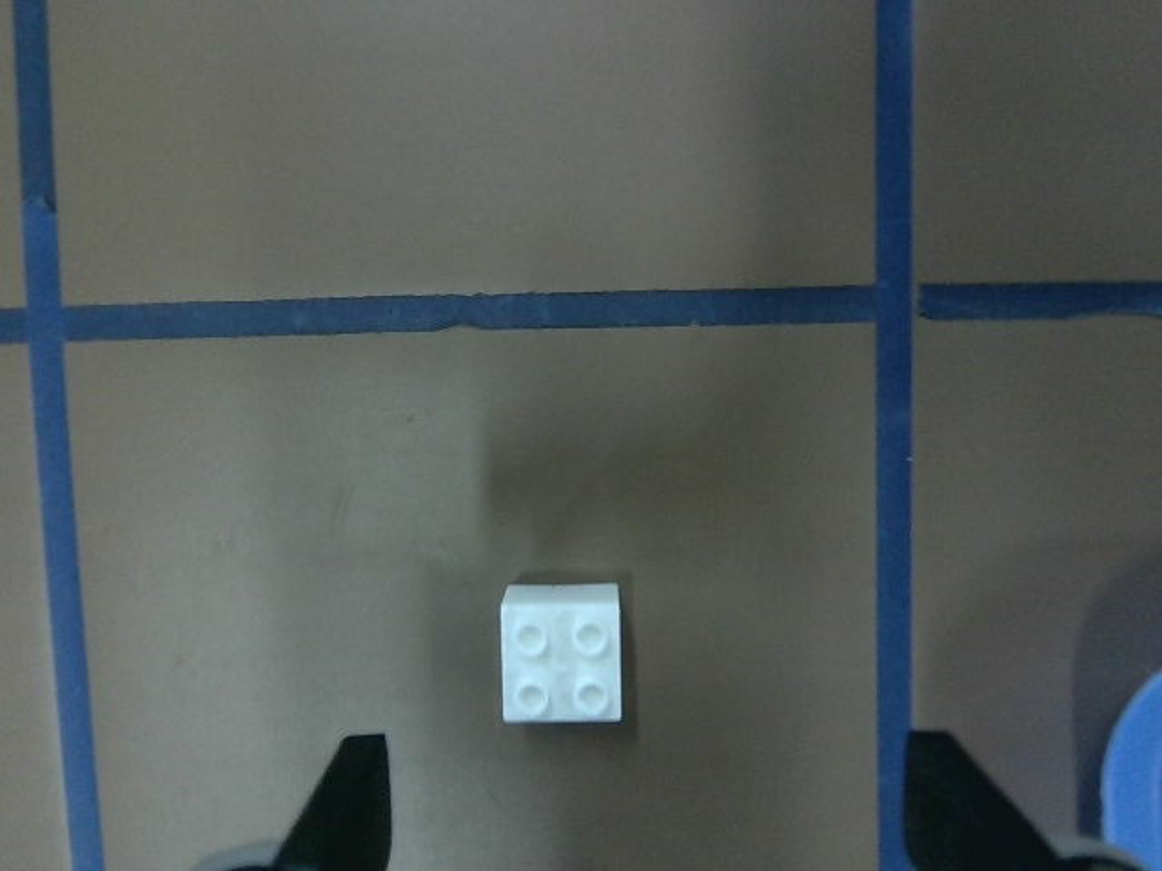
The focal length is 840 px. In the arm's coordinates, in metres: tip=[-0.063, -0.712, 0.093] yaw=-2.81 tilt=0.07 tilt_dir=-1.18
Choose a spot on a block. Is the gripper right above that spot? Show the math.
Block: pixel (558, 626)
Going straight down, the gripper lands at: (632, 626)
Gap right in the image ≈ -0.020 m
Gap up in the image ≈ 0.006 m
Image right, in the arm's axes = (cos(yaw), sin(yaw)) = (cos(-2.81), sin(-2.81)) = (-0.946, -0.326)
Image up, in the arm's axes = (-sin(yaw), cos(yaw)) = (0.326, -0.946)
Move = gap right × image right + gap up × image up = -0.020 × (-0.946, -0.326) + 0.006 × (0.326, -0.946) = (0.021, 0.001) m
Target = tip + move = (-0.063, -0.712) + (0.021, 0.001) = (-0.042, -0.711) m
Distance to move = √(0.021² + 0.001²) = 0.021 m
Lined up (within 0.02 m)? 0.021 ≥ 0.02, so no
